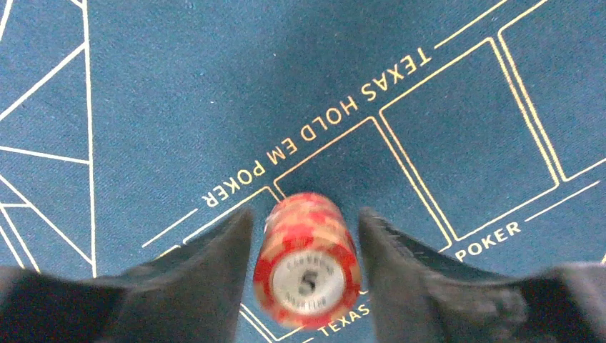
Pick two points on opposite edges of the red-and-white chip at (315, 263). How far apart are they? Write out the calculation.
Real span ≈ 3.9 cm
Edge pixels: (261, 250), (360, 274)
Span in the image = √((360 − 261)² + (274 − 250)²) = 102 px
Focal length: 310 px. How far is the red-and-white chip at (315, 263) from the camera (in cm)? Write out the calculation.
Depth = focal length × real span ÷ span in the image = 310 × 3.9 ÷ 102 = 11.9 cm
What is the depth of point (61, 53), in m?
0.140
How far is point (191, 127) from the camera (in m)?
0.152
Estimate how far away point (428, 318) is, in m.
0.064
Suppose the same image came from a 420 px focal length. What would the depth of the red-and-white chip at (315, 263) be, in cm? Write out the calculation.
Depth = focal length × real span ÷ span in the image = 420 × 3.9 ÷ 102 = 16.1 cm
